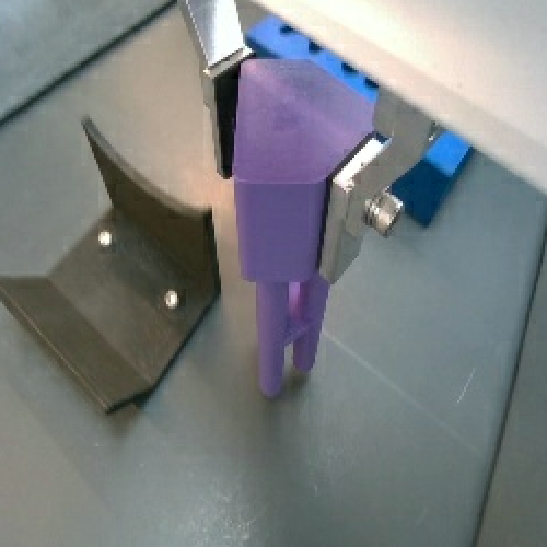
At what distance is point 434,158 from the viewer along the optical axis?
278mm

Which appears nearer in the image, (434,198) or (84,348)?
(84,348)

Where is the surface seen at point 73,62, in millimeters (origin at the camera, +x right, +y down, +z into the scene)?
(-234, -185, 389)

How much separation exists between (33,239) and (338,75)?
0.970 ft

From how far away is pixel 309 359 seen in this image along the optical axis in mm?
226

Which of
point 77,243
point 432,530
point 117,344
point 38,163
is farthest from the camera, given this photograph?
point 38,163

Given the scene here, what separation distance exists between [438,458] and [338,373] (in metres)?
0.076

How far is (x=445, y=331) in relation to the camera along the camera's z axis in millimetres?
267

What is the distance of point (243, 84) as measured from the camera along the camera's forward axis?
0.136 metres

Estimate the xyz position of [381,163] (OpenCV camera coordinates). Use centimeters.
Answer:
(3.3, -2.5, 10.3)

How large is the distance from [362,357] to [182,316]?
0.136 meters

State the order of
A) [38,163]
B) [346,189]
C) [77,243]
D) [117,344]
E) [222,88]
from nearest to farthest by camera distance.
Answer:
1. [346,189]
2. [222,88]
3. [117,344]
4. [77,243]
5. [38,163]

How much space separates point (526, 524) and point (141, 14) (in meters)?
0.539

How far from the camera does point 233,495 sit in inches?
8.35

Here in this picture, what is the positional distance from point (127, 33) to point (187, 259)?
1.006 ft

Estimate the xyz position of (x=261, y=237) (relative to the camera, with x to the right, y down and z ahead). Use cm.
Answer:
(-0.4, -1.0, 12.5)

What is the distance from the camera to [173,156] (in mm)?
340

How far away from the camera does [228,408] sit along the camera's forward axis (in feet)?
0.772

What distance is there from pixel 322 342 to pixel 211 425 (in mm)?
93

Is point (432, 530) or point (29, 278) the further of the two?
point (29, 278)

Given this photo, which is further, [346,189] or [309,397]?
[309,397]

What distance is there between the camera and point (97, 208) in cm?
30.6

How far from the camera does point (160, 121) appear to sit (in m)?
0.361
